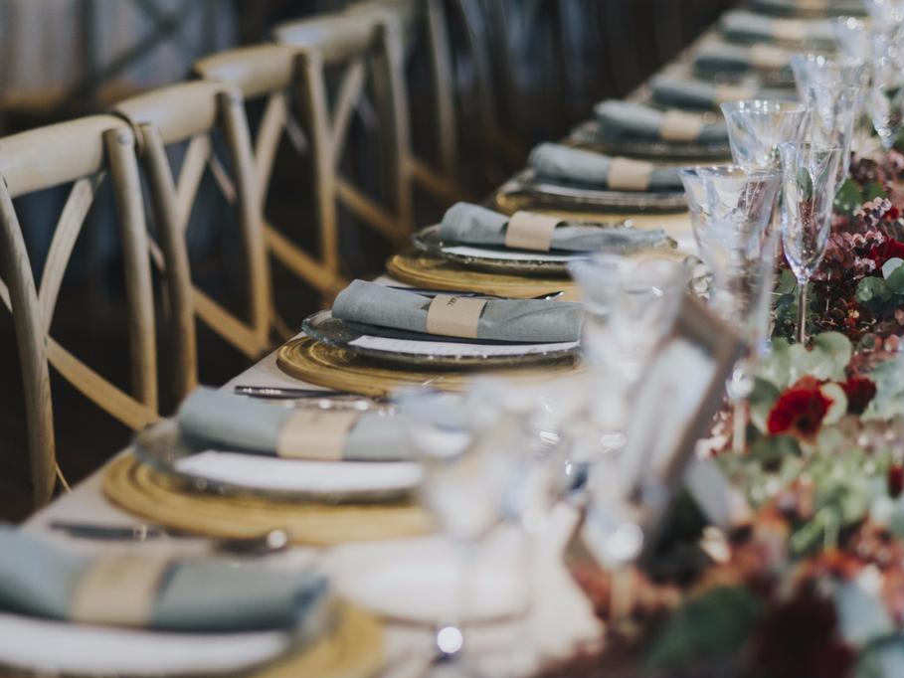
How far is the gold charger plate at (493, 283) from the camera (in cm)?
375.5
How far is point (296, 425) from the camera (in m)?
3.091
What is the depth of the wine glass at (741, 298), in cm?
308.3
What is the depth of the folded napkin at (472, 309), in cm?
347.9
